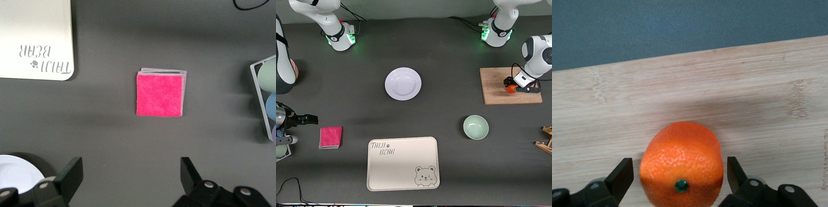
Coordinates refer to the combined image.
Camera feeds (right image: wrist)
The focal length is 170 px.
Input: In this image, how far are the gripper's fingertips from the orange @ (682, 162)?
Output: Distance from the claw tips to the orange @ (682, 162) is estimated at 2.4 inches.
